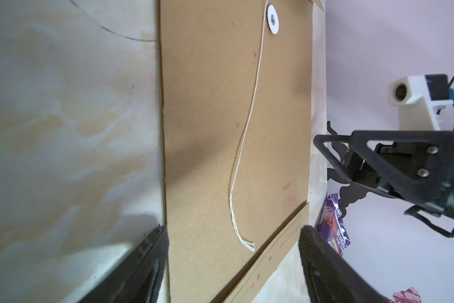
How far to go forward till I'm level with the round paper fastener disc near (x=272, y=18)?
13.4 centimetres
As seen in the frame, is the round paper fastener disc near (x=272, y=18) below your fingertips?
no
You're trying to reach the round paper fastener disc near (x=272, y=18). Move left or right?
right
